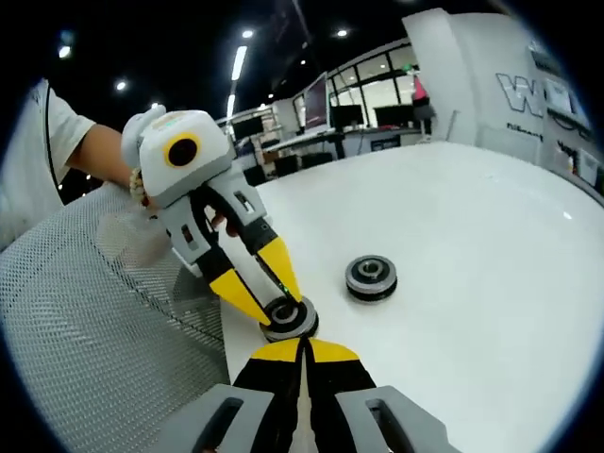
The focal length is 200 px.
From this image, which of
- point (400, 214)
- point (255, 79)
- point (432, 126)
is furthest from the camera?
point (255, 79)

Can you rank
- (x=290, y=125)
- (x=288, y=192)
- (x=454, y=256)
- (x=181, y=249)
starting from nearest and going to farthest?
(x=181, y=249) → (x=454, y=256) → (x=288, y=192) → (x=290, y=125)

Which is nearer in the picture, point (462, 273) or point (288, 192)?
point (462, 273)

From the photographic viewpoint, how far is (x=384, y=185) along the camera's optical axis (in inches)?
14.15

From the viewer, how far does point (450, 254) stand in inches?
6.37

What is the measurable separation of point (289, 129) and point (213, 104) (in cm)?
223.1

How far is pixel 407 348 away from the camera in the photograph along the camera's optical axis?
0.10 metres

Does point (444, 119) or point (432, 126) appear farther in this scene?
point (432, 126)

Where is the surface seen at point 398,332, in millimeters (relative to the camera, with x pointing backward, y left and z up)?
(-117, -65, -64)

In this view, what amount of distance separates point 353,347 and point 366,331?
1.6 centimetres

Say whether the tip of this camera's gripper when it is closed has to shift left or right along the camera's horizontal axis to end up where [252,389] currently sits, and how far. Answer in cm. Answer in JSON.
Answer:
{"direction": "left", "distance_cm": 2.2}

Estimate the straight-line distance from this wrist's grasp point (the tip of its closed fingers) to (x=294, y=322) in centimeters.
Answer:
1.2

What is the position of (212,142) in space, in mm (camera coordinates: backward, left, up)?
(-113, 62, 66)

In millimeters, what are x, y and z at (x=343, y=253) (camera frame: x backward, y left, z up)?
(-210, -42, -14)

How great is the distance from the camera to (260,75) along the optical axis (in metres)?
3.09

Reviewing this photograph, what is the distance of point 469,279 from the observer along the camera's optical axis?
0.422ft

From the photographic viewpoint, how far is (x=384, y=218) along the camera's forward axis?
252mm

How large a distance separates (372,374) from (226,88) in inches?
194.04

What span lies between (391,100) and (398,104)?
222 mm

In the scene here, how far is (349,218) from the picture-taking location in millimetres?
274

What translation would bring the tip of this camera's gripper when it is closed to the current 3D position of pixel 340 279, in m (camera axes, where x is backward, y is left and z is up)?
(-0.052, -0.029, 0.026)

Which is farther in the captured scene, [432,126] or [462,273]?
[432,126]

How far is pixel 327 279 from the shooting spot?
0.595ft

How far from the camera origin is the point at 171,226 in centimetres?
12.5

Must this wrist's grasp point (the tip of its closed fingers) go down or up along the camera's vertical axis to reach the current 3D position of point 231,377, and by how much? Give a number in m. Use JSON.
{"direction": "down", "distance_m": 0.038}

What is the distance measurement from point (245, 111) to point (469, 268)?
6.23 m
